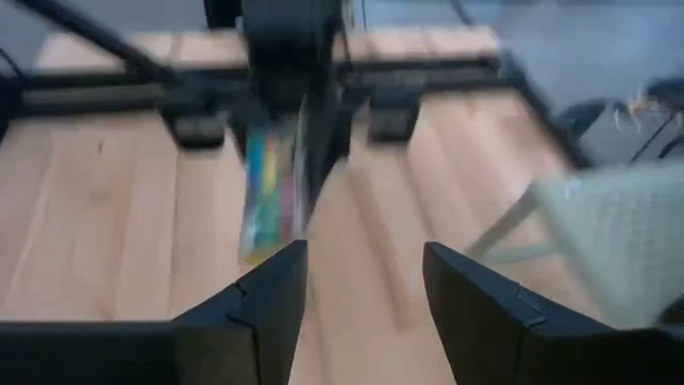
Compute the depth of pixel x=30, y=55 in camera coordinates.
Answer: 46.3 centimeters
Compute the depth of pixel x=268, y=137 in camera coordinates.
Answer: 22.1 centimeters
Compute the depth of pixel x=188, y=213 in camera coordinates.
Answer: 37.8 centimeters
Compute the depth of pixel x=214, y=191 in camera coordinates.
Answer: 39.7 centimeters
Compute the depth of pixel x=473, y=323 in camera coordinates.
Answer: 7.5 centimeters
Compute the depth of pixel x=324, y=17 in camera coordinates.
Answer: 19.9 centimeters
